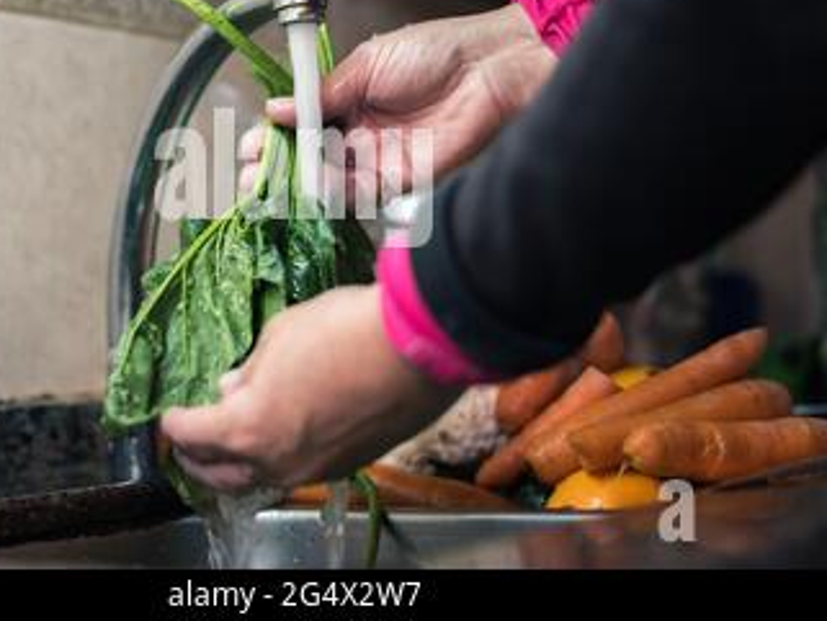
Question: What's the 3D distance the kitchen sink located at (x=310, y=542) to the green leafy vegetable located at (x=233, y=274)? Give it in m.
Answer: 0.27

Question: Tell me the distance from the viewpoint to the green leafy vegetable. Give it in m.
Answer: 1.34

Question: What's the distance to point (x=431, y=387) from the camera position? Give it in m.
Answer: 1.18

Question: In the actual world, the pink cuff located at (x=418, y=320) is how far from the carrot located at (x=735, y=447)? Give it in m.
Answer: 0.53

